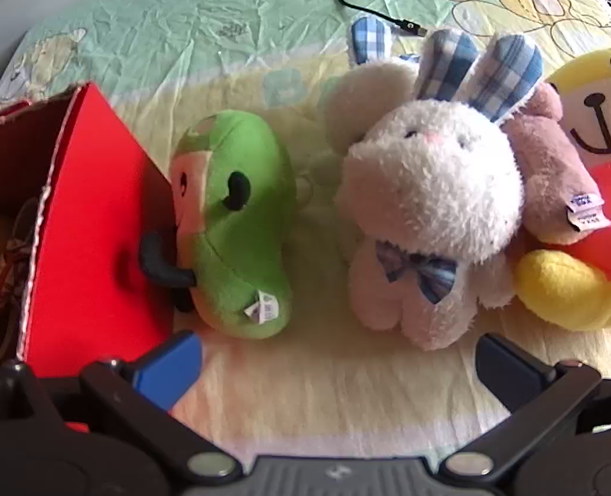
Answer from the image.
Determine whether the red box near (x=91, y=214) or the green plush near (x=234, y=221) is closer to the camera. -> red box
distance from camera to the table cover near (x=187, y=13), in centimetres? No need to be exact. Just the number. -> 43
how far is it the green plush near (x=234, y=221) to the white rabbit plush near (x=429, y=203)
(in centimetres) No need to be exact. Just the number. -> 10
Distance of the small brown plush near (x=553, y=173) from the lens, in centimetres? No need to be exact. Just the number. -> 18
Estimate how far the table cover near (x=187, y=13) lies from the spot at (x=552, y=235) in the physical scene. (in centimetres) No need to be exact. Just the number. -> 43
